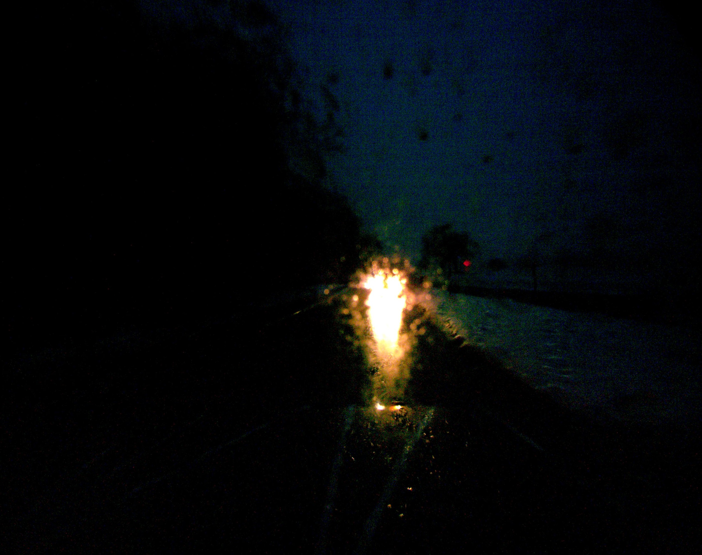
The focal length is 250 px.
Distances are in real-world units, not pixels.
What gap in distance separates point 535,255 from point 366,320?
6.19 meters

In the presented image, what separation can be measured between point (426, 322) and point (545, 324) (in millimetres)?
3231

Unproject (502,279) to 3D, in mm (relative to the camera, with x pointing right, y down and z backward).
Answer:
(15902, -110, -26176)

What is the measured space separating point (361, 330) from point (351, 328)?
548 mm

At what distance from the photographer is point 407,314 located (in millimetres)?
10102

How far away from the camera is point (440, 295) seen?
49.2ft

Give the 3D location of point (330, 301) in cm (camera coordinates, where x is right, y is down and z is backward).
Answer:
(-143, 137, -1574)

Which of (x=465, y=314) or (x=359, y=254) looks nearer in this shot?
(x=465, y=314)

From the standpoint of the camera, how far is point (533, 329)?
5.94 meters

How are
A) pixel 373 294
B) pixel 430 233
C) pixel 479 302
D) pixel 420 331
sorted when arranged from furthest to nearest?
pixel 430 233
pixel 373 294
pixel 479 302
pixel 420 331

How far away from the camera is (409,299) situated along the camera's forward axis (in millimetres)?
15441

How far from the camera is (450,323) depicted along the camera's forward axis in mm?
7277

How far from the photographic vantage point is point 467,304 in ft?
35.2

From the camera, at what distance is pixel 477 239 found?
2574cm

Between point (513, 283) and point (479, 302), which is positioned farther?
point (513, 283)

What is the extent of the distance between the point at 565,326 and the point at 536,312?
105 inches

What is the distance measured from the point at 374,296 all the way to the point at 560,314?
13121 millimetres

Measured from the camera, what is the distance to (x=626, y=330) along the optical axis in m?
5.42

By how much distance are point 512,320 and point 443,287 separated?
61.2ft

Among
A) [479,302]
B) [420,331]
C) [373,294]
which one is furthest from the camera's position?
[373,294]

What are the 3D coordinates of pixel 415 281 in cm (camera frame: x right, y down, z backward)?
(936, 26, -3629)

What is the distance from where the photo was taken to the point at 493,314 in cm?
819

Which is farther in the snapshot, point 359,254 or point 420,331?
point 359,254
